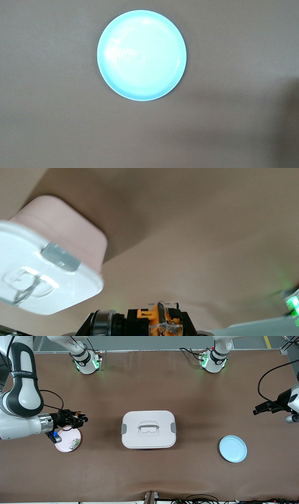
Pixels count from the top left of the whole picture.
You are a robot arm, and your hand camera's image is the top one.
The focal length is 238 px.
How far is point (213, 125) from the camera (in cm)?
55.2
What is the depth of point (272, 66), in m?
0.536
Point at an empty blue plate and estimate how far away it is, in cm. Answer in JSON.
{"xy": [142, 55], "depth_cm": 50.5}
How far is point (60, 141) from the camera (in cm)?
53.3
